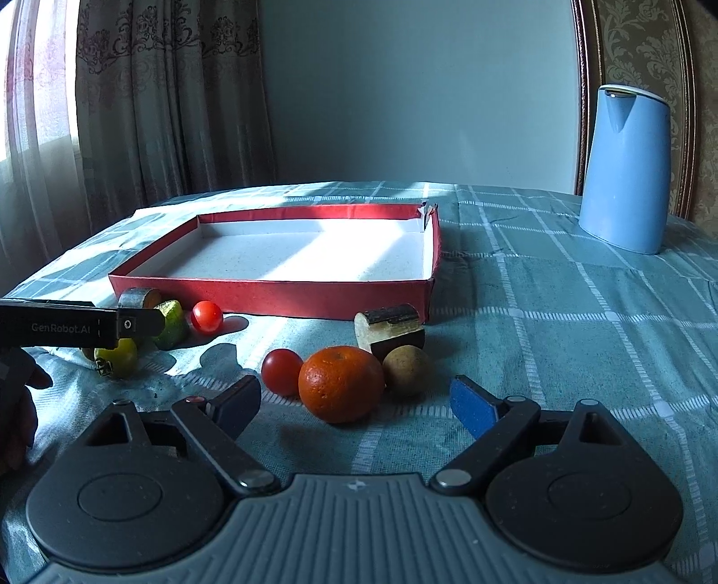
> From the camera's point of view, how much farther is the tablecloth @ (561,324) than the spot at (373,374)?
6.3cm.
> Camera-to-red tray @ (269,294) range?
25.1cm.
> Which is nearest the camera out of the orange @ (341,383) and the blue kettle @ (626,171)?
The orange.
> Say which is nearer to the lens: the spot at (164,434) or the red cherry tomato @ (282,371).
The spot at (164,434).
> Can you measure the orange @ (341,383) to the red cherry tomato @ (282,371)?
4.0cm.
